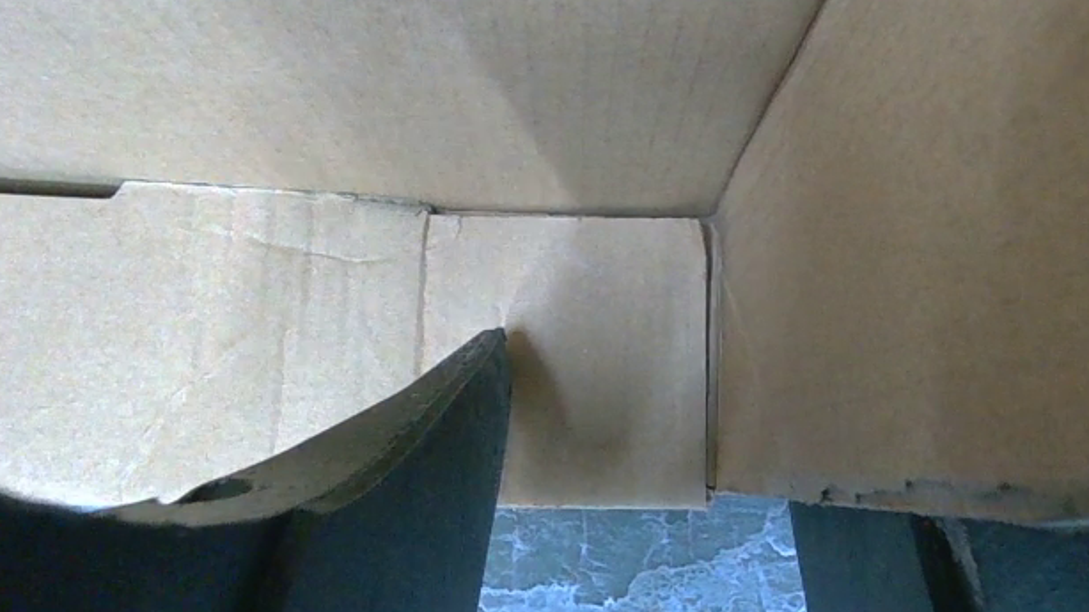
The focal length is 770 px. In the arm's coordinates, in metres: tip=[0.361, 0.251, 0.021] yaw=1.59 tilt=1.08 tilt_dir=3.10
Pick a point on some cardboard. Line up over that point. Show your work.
Cardboard: pixel (1061, 211)
Spot straight below the gripper: (638, 346)
Gap right in the image ≈ 0.019 m
Gap up in the image ≈ 0.001 m
Image right, in the arm's axes = (cos(yaw), sin(yaw)) = (cos(1.59), sin(1.59)) = (-0.019, 1.000)
Image up, in the arm's axes = (-sin(yaw), cos(yaw)) = (-1.000, -0.019)
Move = gap right · image right + gap up · image up = 0.019 · (-0.019, 1.000) + 0.001 · (-1.000, -0.019) = (-0.001, 0.019) m
Target = tip + move = (0.361, 0.251) + (-0.001, 0.019) = (0.360, 0.270) m
Distance to move = √((-0.001)² + 0.019²) = 0.019 m
Lined up already (within 0.02 m)? 0.019 < 0.02, so yes
